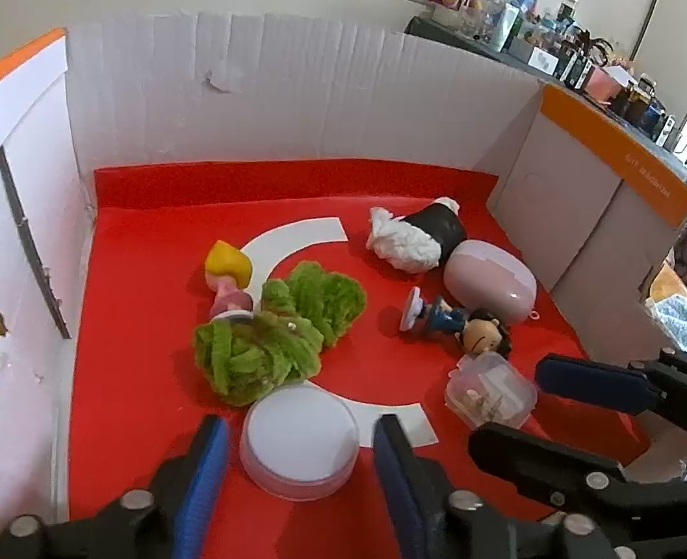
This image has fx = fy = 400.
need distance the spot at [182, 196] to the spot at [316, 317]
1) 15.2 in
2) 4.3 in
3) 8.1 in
2) 4.3 in
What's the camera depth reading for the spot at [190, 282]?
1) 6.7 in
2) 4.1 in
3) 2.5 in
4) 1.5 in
1) 6.7 in
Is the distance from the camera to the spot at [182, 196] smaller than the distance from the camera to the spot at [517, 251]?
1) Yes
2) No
1) Yes
